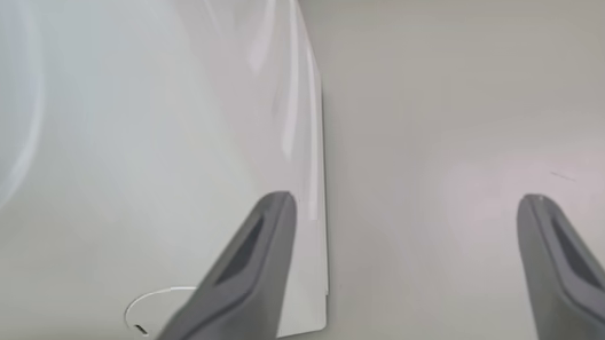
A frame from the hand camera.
<question>The white washing machine seen at 116,52 — depth?
(A) 606 millimetres
(B) 336 millimetres</question>
<answer>B</answer>
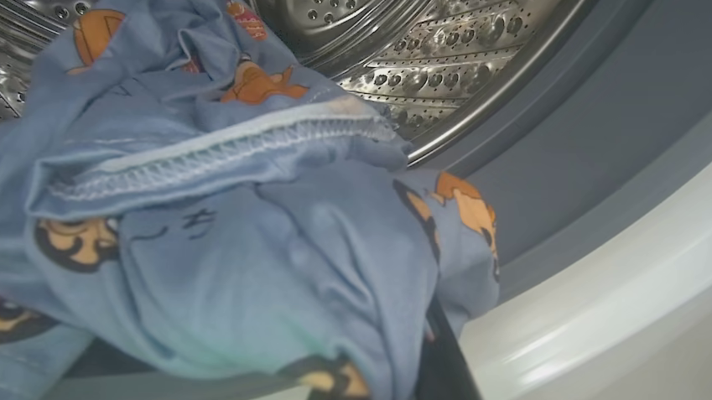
<question>The grey gasket seen at 607,139 — depth?
(A) 135 millimetres
(B) 277 millimetres</question>
<answer>A</answer>
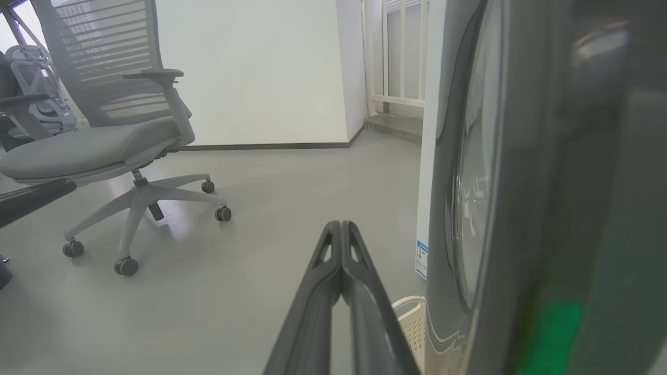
<question>Pixel 311,152 — depth?
(A) 1115 millimetres
(B) 6792 millimetres
(C) 2036 millimetres
(D) 3718 millimetres</question>
<answer>C</answer>
